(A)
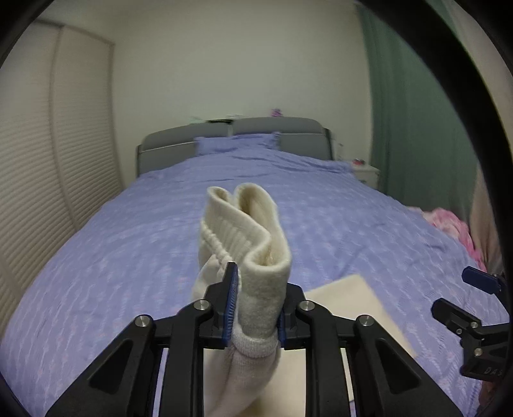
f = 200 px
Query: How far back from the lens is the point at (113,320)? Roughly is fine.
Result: 0.3 metres
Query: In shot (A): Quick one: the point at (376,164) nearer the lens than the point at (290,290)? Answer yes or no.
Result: no
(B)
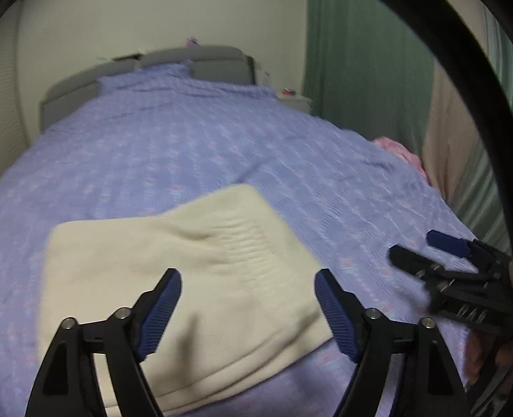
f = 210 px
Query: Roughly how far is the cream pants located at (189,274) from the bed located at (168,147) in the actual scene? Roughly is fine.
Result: 0.4 metres
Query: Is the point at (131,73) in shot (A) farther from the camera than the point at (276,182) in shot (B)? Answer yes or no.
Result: yes
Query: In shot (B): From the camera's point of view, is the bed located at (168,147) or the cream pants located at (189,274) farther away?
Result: the bed
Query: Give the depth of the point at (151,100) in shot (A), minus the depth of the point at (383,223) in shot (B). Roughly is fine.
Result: 1.2 metres
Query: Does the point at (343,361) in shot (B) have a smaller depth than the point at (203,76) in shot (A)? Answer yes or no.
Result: yes
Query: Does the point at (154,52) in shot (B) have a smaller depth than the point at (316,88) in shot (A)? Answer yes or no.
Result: yes
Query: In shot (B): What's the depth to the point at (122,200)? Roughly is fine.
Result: 0.3 metres
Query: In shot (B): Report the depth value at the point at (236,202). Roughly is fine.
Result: 0.3 metres
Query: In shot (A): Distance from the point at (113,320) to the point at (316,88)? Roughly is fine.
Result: 2.2 metres
